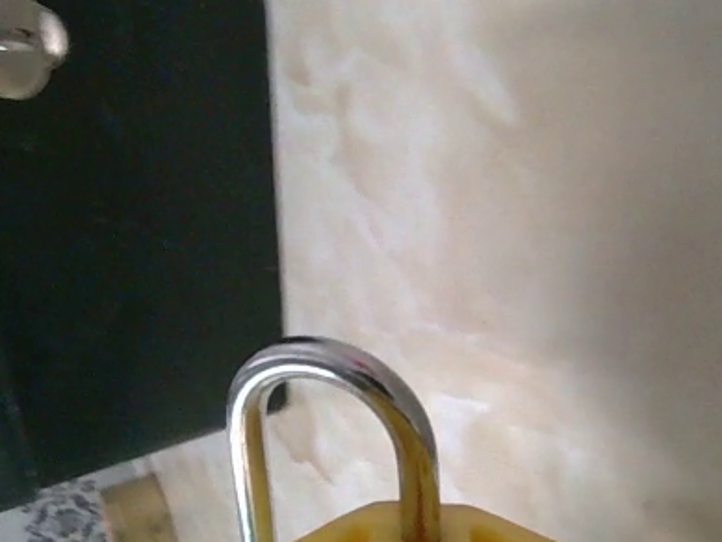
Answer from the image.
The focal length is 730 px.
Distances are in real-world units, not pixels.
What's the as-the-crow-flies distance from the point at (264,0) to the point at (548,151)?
A straight line from the point at (264,0) to the point at (548,151) would be 10.0 cm long.

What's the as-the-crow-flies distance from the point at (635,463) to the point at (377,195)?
A straight line from the point at (635,463) to the point at (377,195) would be 7.2 cm long.

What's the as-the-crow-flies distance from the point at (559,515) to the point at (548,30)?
A straight line from the point at (559,515) to the point at (548,30) would be 7.3 cm long.

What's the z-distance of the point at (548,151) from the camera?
Seen from the camera, the point at (548,151) lies at a depth of 9.7 cm.

